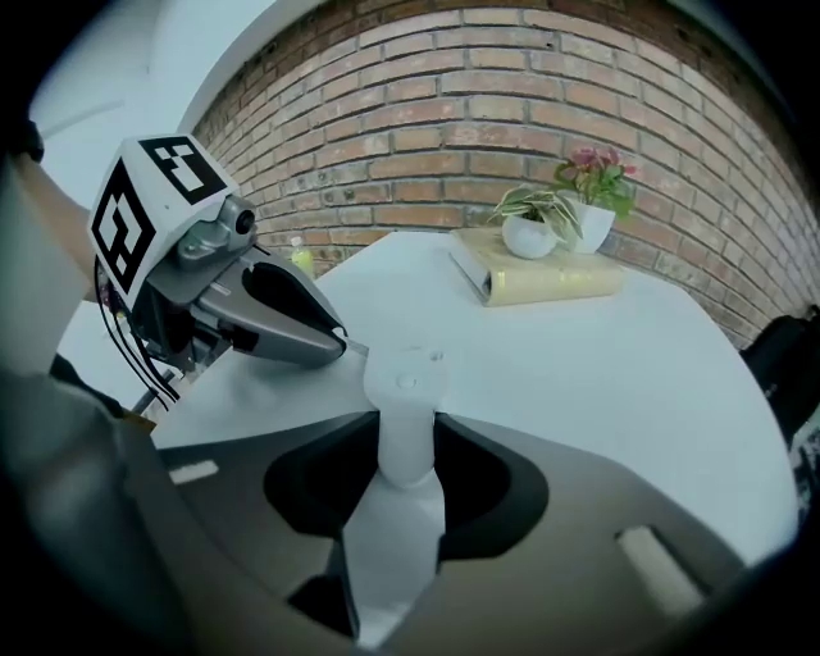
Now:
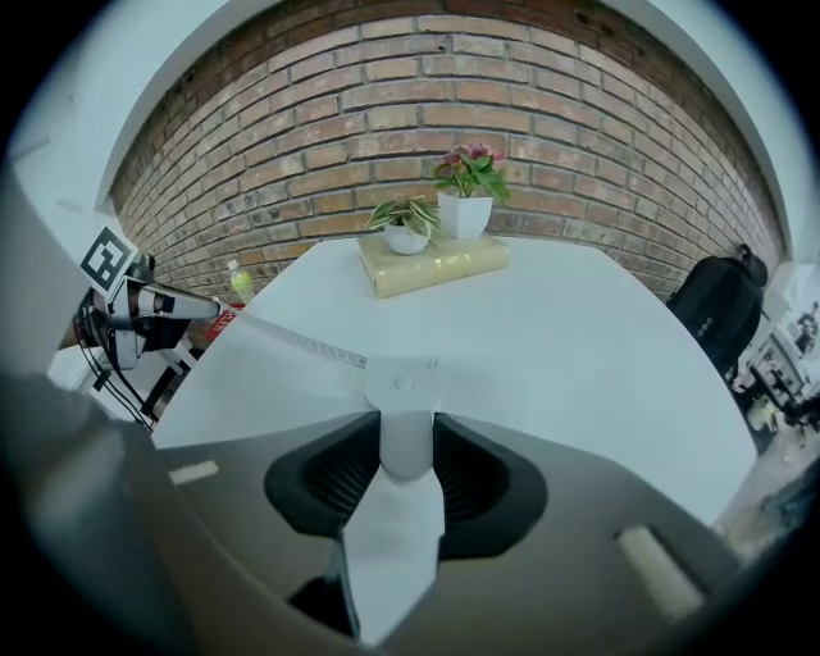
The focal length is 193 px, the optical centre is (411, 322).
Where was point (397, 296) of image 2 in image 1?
[507, 307]
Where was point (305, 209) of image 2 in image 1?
[384, 194]
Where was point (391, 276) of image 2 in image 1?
[509, 280]
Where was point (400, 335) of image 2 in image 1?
[522, 360]
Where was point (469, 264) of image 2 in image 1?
[588, 284]
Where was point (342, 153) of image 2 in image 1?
[436, 138]
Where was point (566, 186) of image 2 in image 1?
[665, 215]
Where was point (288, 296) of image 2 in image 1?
[363, 283]
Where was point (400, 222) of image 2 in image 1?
[536, 216]
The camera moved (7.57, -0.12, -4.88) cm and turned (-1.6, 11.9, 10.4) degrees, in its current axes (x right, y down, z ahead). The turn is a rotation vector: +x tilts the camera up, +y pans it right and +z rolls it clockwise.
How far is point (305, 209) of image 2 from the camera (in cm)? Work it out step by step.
Same point in image 1: (384, 194)
Lens distortion: too large to triangulate
Estimated depth ~ 43.9 cm
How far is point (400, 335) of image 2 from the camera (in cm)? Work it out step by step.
Same point in image 1: (522, 360)
Lens distortion: too large to triangulate
Estimated depth ~ 21.0 cm
